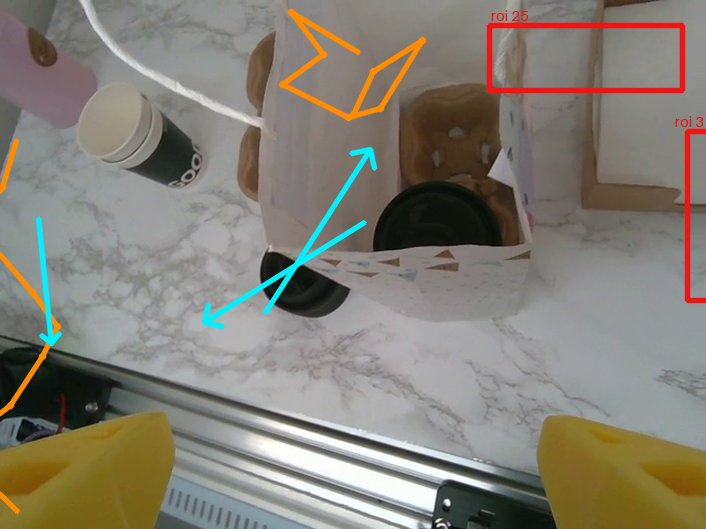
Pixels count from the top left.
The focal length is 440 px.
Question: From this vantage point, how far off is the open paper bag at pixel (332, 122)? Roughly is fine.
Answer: Estimated at 288 mm.

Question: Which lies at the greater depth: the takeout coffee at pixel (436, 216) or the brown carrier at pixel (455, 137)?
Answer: I think the brown carrier.

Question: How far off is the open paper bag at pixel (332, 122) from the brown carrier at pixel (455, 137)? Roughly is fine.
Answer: About 208 mm.

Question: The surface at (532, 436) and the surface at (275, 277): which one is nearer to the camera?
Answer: That's the surface at (532, 436).

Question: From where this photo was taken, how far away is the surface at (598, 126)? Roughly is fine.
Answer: The camera is 401 mm from the surface at (598, 126).

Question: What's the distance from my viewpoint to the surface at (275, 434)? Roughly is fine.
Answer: Close to 456 mm.

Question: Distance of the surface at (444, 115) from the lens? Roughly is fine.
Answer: 434 mm.

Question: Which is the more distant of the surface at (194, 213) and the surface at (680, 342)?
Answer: The more distant is the surface at (194, 213).

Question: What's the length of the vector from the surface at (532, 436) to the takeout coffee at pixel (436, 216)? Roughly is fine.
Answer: It's about 226 mm.

